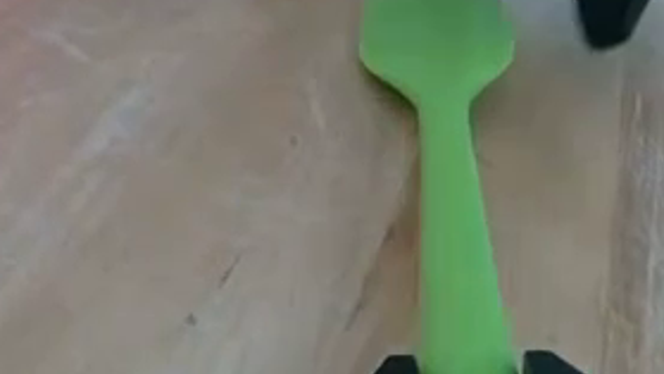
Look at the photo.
The point at x=46, y=44 appears at a camera distance of 17cm.
When the point at x=232, y=70 and the point at x=317, y=217 are compared by distance to the camera, the closer is the point at x=317, y=217.
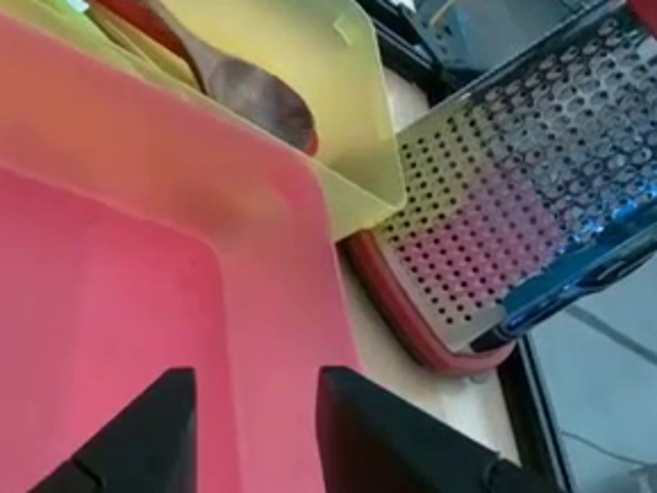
The point at x=358, y=273 appears at a camera distance of 45cm.
When the point at x=212, y=219 and the point at x=303, y=139 are compared by distance to the camera, the closer is the point at x=212, y=219.
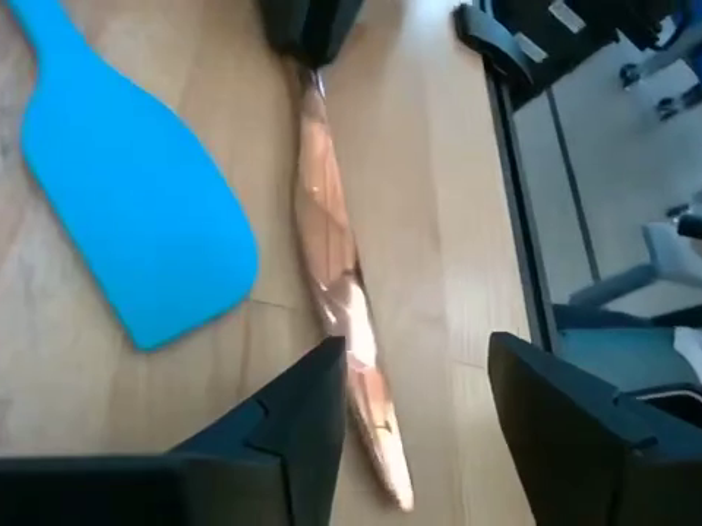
The point at x=164, y=348 appears at a camera distance of 10cm.
When the point at x=500, y=256 and the point at x=168, y=73 are compared by distance to the camera, the closer is the point at x=168, y=73.
